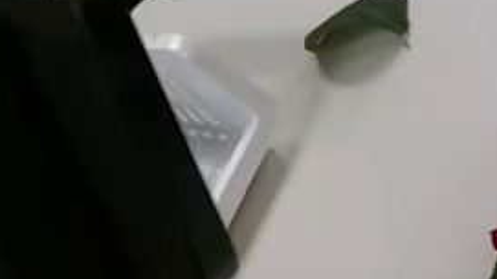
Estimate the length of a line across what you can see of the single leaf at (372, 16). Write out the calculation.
True size ≈ 7.5 cm
Edges: (314, 28), (408, 10)
Size in the image = √((408 − 314)² + (28 − 10)²) = 96 px
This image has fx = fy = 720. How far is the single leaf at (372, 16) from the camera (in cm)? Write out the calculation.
Distance = focal length × true size ÷ size in the image = 720 × 7.5 ÷ 96 = 56.2 cm
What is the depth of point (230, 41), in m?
0.741
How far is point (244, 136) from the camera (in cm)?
56.6
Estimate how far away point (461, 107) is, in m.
0.480
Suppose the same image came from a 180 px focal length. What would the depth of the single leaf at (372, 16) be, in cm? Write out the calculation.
Distance = focal length × true size ÷ size in the image = 180 × 7.5 ÷ 96 = 14.1 cm
